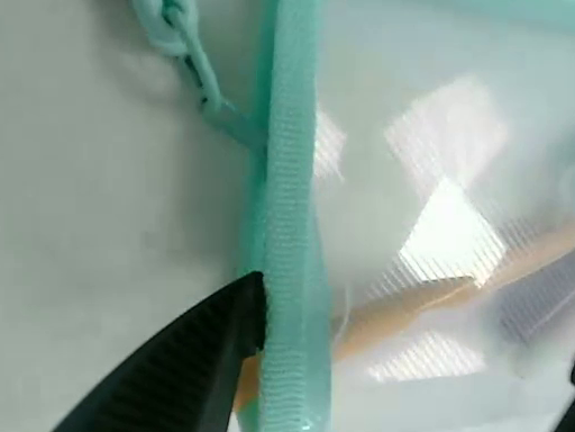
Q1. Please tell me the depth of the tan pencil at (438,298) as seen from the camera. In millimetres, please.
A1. 194

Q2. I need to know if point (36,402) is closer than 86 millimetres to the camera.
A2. no

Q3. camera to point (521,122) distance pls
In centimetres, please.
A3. 19.4

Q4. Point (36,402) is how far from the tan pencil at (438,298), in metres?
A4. 0.140

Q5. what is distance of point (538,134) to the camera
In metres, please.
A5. 0.198

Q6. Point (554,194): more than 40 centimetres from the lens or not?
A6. no

